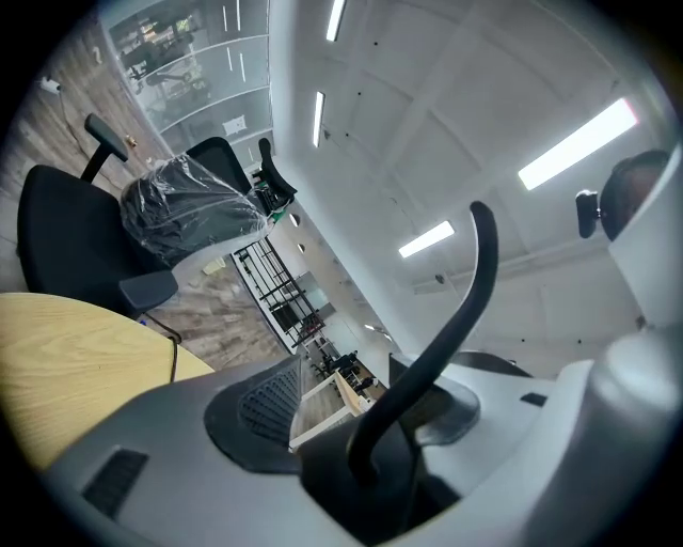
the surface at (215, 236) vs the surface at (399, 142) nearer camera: the surface at (215, 236)
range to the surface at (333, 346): 4.90 meters
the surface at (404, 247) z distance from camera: 2.63 meters
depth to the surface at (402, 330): 3.81 meters
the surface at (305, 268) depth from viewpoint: 4.98 meters
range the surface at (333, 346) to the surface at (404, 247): 3.85 meters
